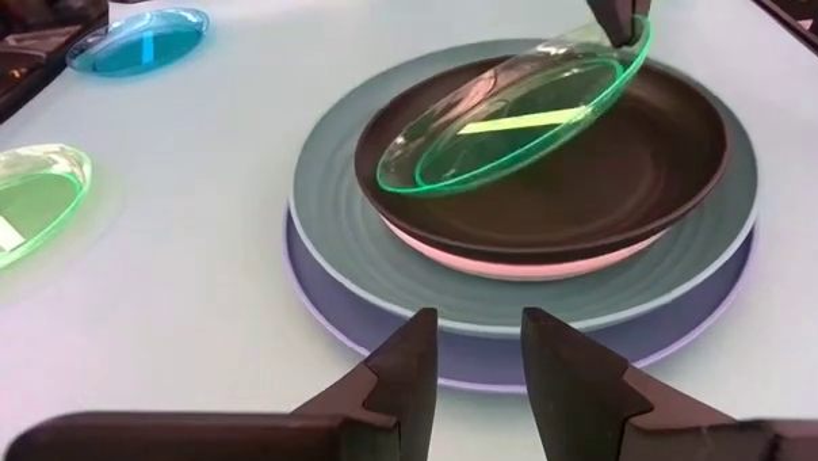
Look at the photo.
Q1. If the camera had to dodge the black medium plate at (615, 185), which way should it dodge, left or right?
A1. left

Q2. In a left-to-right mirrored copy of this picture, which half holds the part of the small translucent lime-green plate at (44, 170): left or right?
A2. right

